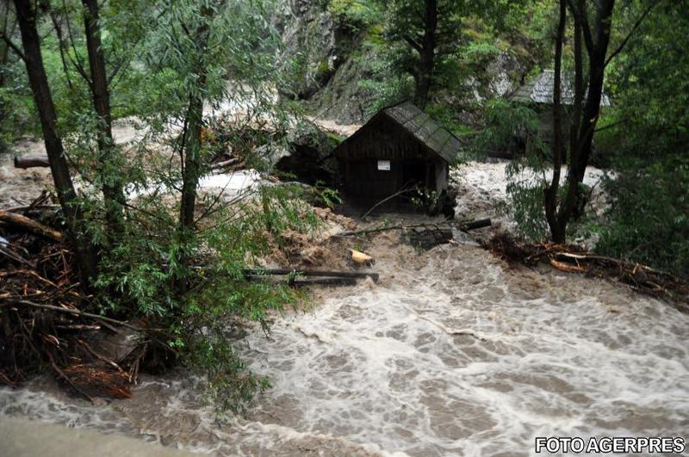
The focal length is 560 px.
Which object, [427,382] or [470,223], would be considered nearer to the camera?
[427,382]

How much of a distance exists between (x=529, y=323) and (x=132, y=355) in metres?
5.25

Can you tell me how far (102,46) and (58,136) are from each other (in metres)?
1.13

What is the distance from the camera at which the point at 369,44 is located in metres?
17.6

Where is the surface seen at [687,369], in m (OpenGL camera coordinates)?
(4.03, -1.66, -6.62)

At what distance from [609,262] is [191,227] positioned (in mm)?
6877

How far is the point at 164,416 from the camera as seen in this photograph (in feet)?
18.8

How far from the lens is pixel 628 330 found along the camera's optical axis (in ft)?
25.2

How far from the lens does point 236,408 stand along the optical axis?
5.68 m

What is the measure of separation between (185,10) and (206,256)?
2722 millimetres

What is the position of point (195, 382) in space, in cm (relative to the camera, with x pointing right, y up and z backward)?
(-166, -172, -631)

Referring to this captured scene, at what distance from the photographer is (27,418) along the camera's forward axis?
5.69m

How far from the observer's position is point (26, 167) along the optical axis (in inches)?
487

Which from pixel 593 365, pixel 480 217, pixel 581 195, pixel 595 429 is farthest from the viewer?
pixel 480 217

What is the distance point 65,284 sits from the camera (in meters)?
6.65

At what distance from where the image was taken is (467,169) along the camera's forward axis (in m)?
17.5

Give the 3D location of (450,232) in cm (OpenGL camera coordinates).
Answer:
(198, -8, -1057)

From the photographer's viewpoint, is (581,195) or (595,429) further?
(581,195)

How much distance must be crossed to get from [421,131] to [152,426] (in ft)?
25.3

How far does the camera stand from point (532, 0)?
12.8 m

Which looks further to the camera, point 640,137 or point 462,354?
point 640,137

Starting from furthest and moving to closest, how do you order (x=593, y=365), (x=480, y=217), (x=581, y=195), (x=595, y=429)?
(x=480, y=217), (x=581, y=195), (x=593, y=365), (x=595, y=429)

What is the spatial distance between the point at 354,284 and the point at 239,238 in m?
3.38
